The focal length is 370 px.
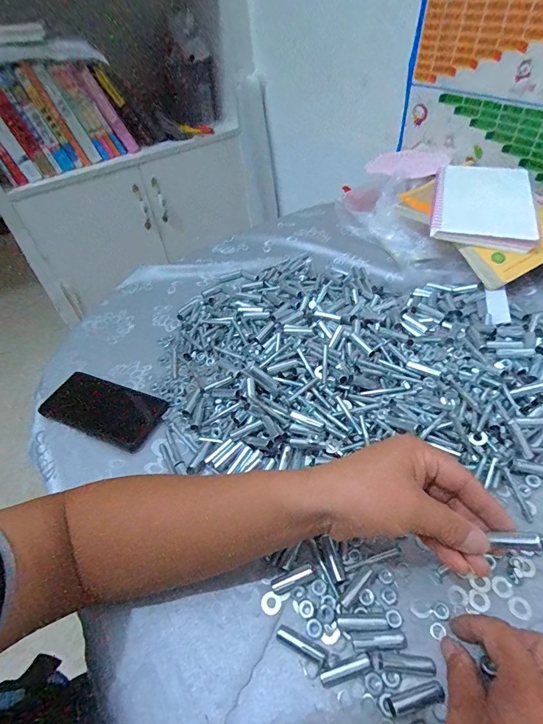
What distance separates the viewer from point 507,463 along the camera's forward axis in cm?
36.6

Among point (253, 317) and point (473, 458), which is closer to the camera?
point (473, 458)

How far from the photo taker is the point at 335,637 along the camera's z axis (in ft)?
0.972

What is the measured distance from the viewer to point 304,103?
1.162m

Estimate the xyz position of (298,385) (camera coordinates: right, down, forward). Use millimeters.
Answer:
(33, 29, 451)

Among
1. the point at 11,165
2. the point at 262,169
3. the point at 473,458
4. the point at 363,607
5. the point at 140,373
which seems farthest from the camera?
the point at 262,169

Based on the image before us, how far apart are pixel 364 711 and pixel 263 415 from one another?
25.9cm

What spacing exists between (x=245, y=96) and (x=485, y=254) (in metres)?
0.946

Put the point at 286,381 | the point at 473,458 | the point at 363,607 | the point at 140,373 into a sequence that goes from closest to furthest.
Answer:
the point at 363,607 → the point at 473,458 → the point at 286,381 → the point at 140,373

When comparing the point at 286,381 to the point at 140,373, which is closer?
the point at 286,381

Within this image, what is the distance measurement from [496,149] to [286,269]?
1.520 ft

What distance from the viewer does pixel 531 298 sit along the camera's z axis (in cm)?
55.4

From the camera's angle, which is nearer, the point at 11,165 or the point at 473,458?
the point at 473,458

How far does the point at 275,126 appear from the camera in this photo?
1220mm

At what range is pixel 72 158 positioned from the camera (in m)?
0.953

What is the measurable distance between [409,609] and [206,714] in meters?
0.175

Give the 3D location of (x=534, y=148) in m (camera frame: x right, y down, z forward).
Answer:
(0.461, -0.374, 0.645)

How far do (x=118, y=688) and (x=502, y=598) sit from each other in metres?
0.318

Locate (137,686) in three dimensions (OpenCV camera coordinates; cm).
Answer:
(-10.5, 25.5, 28.9)

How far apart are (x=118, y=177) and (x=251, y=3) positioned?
1.952ft

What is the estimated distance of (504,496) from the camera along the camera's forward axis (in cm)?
36.2

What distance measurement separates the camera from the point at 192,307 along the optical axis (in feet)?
1.955

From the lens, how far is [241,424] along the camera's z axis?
429mm
